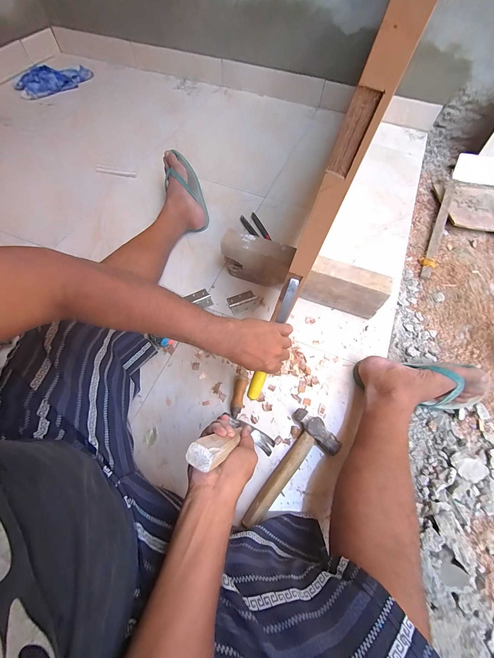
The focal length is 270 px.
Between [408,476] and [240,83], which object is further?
[240,83]

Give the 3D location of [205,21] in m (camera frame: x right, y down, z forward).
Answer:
(-0.176, -1.294, 1.120)

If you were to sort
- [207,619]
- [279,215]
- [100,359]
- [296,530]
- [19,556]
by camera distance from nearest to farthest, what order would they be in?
[19,556], [207,619], [296,530], [100,359], [279,215]

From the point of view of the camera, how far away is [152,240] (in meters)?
0.708

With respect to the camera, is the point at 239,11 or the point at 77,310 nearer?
the point at 77,310

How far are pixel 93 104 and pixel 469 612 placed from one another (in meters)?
1.981

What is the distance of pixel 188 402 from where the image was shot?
1.984ft

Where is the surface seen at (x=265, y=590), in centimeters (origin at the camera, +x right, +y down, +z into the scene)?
(2.3, 32.9, 33.5)

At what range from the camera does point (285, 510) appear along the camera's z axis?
51.0 centimetres

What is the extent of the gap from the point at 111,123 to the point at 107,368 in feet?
3.796

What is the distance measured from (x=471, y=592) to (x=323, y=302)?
1.944 ft

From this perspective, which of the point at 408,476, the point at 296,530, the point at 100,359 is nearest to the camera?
the point at 408,476

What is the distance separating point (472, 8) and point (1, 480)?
1.664 metres

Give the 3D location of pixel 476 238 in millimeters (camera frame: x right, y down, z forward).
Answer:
(770, -303, 893)

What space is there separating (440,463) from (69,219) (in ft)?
3.986

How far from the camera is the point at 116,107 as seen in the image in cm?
119.2

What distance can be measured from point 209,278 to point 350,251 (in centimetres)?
44.1

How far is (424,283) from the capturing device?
79.8cm

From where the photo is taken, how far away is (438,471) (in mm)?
537

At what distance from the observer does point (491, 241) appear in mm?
890

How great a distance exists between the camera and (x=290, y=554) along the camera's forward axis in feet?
1.378

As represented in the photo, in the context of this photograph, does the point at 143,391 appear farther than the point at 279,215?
No

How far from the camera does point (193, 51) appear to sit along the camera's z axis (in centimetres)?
123.3
